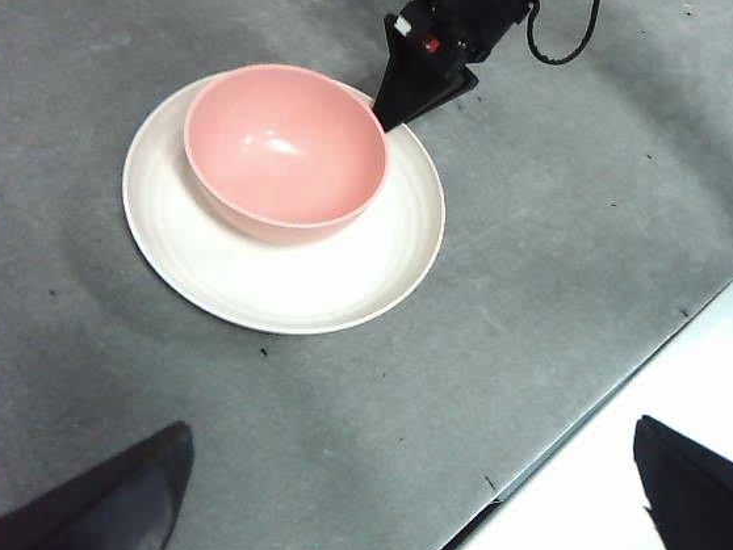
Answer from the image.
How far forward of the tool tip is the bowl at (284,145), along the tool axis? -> About 33.2 centimeters.
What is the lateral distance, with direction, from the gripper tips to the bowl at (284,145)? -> Left 9.5 centimeters.
